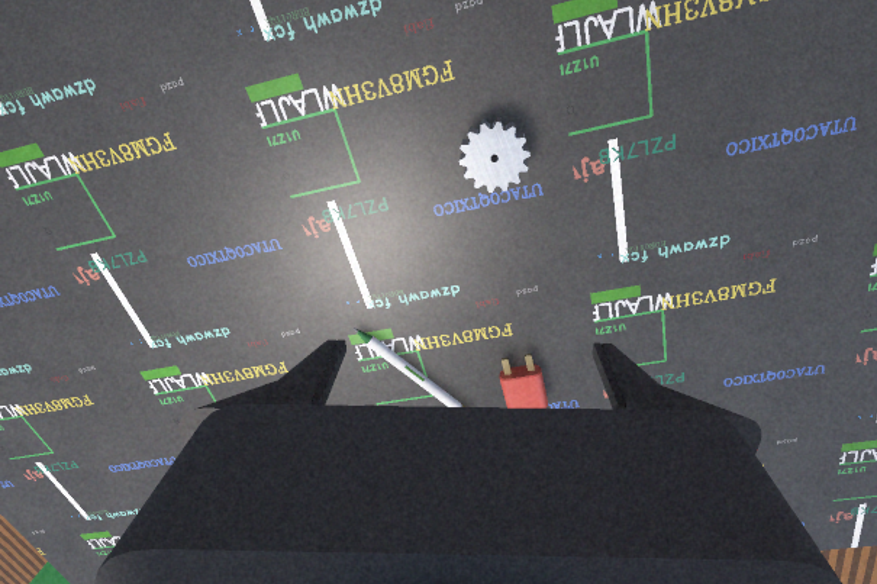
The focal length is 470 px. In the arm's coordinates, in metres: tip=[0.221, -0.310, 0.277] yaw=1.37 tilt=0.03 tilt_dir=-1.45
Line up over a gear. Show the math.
Gear: at (499, 145)
Spot straight below the gripper: (481, 155)
Offset right in the image ~ 0.013 m
Offset up in the image ~ 0.008 m
Image right, in the arm's axes = (cos(yaw), sin(yaw)) = (cos(1.37), sin(1.37)) = (0.199, 0.980)
Image up, in the arm's axes = (-sin(yaw), cos(yaw)) = (-0.980, 0.199)
Move = offset right * image right + offset up * image up = 0.013 * (0.199, 0.980) + 0.008 * (-0.980, 0.199) = (-0.005, 0.014) m
Target = tip + move = (0.221, -0.310) + (-0.005, 0.014) = (0.216, -0.296) m
Length of the move = sqrt((-0.005)**2 + 0.014**2) = 0.015 m
Already lined up (within 0.02 m)? 0.015 < 0.02, so yes
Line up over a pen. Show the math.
Pen: at (409, 370)
Spot straight below the gripper: (481, 155)
Offset right in the image ~ -0.064 m
Offset up in the image ~ -0.210 m
Image right, in the arm's axes = (cos(yaw), sin(yaw)) = (cos(1.37), sin(1.37)) = (0.199, 0.980)
Image up, in the arm's axes = (-sin(yaw), cos(yaw)) = (-0.980, 0.199)
Move = offset right * image right + offset up * image up = -0.064 * (0.199, 0.980) + (-0.210) * (-0.980, 0.199) = (0.193, -0.105) m
Target = tip + move = (0.221, -0.310) + (0.193, -0.105) = (0.414, -0.415) m
Length of the move = sqrt(0.193**2 + (-0.105)**2) = 0.220 m
Already lined up (within 0.02 m)? 0.220 >= 0.02, so no
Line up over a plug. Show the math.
Plug: at (524, 384)
Spot straight below the gripper: (481, 155)
Offset right in the image ~ 0.045 m
Offset up in the image ~ -0.214 m
Image right, in the arm's axes = (cos(yaw), sin(yaw)) = (cos(1.37), sin(1.37)) = (0.199, 0.980)
Image up, in the arm's axes = (-sin(yaw), cos(yaw)) = (-0.980, 0.199)
Move = offset right * image right + offset up * image up = 0.045 * (0.199, 0.980) + (-0.214) * (-0.980, 0.199) = (0.219, 0.002) m
Target = tip + move = (0.221, -0.310) + (0.219, 0.002) = (0.440, -0.308) m
Length of the move = sqrt(0.219**2 + 0.002**2) = 0.219 m
Already lined up (within 0.02 m)? 0.219 >= 0.02, so no
